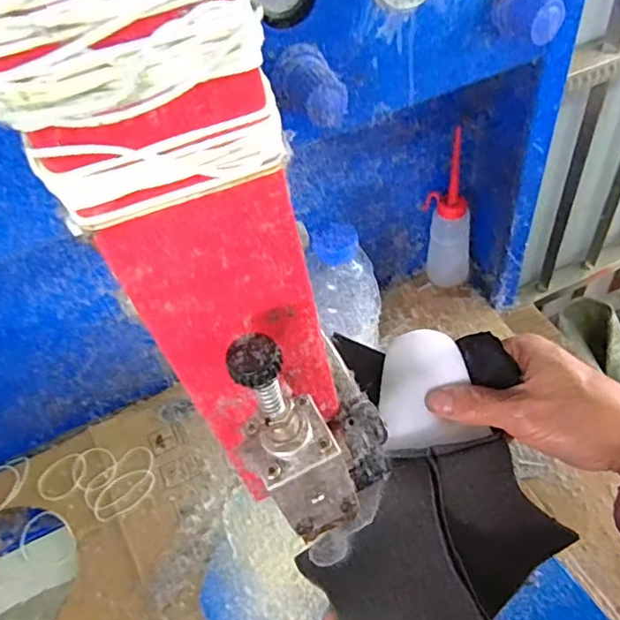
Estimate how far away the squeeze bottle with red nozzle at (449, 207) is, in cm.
63.5
